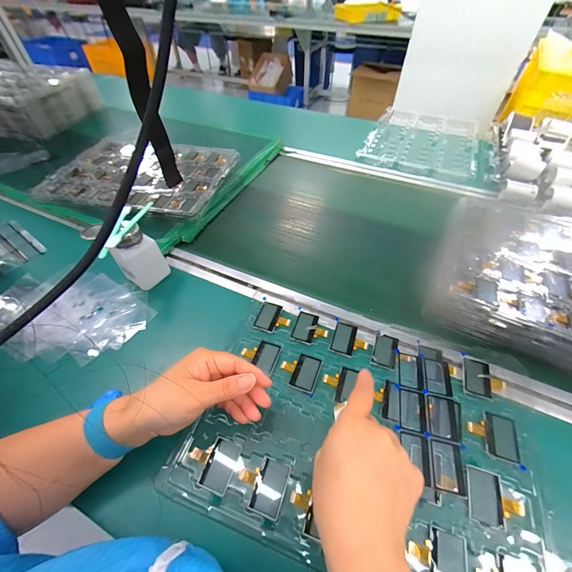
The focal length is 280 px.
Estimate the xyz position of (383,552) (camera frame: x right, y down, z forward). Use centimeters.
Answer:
(6.1, 16.9, 17.6)

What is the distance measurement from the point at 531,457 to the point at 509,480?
38 mm

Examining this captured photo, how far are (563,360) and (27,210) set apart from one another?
0.946 m

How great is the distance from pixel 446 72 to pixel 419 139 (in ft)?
2.947

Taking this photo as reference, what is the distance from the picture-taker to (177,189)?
57.3cm

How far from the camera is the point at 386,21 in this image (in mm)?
2006

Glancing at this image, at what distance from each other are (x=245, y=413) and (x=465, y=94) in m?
1.853

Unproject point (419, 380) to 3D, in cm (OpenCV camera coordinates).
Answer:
(16.4, 11.6, 34.3)

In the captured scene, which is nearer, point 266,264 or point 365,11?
point 266,264

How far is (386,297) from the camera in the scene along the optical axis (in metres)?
0.521

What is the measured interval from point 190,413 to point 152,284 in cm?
26.4

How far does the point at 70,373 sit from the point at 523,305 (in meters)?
0.591

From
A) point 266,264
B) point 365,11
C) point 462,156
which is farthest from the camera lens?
point 365,11

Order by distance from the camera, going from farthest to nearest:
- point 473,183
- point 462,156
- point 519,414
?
point 462,156
point 473,183
point 519,414

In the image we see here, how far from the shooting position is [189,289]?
1.452 feet

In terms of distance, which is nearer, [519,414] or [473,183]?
[519,414]

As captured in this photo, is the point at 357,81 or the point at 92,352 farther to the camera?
the point at 357,81

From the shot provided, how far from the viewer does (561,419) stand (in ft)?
1.039

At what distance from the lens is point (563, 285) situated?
38.4 centimetres

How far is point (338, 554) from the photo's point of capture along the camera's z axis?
0.178 metres

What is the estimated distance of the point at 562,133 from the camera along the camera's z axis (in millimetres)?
706

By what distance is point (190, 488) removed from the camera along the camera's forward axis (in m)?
0.279

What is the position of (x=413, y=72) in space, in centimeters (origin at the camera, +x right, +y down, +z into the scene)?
(56.3, -94.0, 123.0)
